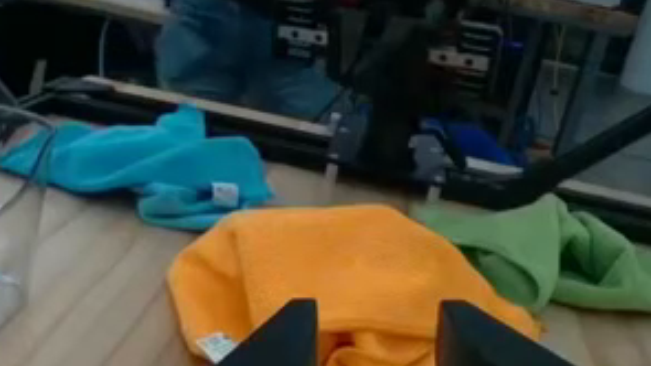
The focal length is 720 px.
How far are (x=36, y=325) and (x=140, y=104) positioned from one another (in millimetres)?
476

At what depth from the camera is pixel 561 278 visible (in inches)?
22.11

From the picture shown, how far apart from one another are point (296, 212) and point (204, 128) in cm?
30.7

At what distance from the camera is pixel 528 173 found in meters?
0.740

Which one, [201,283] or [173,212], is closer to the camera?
[201,283]

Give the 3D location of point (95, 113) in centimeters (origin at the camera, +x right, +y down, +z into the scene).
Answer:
(-25.1, -7.5, 78.3)

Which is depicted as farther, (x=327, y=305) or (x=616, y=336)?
(x=616, y=336)

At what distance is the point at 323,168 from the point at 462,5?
0.239 m

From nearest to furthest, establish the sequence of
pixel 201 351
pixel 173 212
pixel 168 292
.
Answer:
pixel 201 351, pixel 168 292, pixel 173 212

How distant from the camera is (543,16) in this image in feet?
6.916

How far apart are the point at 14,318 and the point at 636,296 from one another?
0.445 m

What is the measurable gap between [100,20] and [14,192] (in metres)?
2.299

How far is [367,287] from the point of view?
42.6 centimetres

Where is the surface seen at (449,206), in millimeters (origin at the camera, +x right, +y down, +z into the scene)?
(125, 24, 728)

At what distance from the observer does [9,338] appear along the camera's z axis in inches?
14.99

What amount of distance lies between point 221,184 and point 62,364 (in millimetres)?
241

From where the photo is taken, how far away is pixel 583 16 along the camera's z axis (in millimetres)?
2082

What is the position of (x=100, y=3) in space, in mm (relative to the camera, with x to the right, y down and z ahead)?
(-735, -584, 2352)

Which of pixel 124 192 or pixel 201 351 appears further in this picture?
pixel 124 192

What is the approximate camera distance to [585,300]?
21.53 inches

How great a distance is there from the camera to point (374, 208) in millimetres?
471

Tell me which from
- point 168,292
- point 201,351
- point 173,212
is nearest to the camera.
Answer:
point 201,351

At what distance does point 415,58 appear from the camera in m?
0.555
